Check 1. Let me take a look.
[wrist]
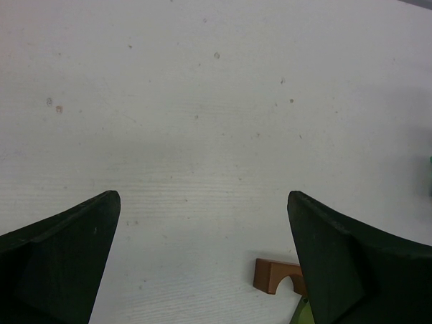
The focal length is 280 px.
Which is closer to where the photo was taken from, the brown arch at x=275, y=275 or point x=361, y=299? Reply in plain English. From the camera's viewpoint, the closer of the brown arch at x=275, y=275 and point x=361, y=299 is point x=361, y=299.
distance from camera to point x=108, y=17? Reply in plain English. The z-distance from the camera to point x=108, y=17 is 29.5 centimetres.
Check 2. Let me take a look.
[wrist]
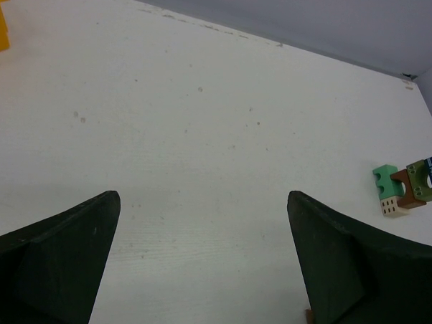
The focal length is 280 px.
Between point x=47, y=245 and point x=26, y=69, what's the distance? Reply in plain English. A string stretched from point x=47, y=245 to point x=26, y=69 would measure 35.2 centimetres.
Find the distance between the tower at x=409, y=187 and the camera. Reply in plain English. Looking through the camera, the tower at x=409, y=187 is about 47.5 centimetres away.
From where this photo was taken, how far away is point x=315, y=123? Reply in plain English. Seen from the camera, point x=315, y=123 lies at a depth of 52.3 centimetres.
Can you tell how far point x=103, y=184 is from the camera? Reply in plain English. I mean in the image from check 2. The distance between the lens and point x=103, y=184 is 32.8 centimetres.
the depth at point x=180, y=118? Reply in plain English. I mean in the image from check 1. Relative to the camera, point x=180, y=118 sits at a depth of 29.8 centimetres.
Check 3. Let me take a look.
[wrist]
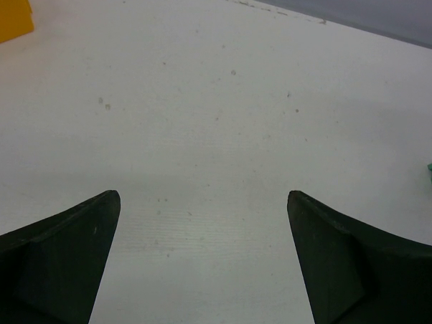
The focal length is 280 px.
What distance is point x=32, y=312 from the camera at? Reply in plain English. In camera coordinates, point x=32, y=312 has a depth of 7.8 centimetres.
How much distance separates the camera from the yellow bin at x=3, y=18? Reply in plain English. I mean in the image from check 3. From where the picture was taken, the yellow bin at x=3, y=18 is about 29.9 centimetres away.
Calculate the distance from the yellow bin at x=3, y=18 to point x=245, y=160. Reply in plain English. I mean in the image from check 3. The 3D distance between the yellow bin at x=3, y=18 and point x=245, y=160 comes to 31.1 centimetres.
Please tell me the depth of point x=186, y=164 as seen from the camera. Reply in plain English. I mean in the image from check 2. Point x=186, y=164 has a depth from the camera of 38.1 centimetres.
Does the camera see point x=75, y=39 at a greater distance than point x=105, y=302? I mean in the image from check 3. Yes.
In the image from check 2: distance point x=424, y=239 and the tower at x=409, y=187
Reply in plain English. The distance of point x=424, y=239 from the tower at x=409, y=187 is about 12.2 centimetres.
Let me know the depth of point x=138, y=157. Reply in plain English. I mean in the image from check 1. Point x=138, y=157 lies at roughly 27.6 centimetres from the camera.
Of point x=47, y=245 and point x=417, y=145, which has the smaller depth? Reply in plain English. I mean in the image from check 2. Between point x=417, y=145 and point x=47, y=245, the nearer to the camera turns out to be point x=47, y=245.
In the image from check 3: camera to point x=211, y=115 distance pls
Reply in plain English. The depth of point x=211, y=115 is 36.8 centimetres.
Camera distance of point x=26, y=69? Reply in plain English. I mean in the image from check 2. Relative to the camera, point x=26, y=69 sits at a depth of 34.8 centimetres.
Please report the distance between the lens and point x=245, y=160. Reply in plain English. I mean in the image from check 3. The distance from the camera to point x=245, y=160 is 35.9 centimetres.
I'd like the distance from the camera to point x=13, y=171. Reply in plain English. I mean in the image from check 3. The distance between the lens and point x=13, y=171 is 27.4 centimetres.
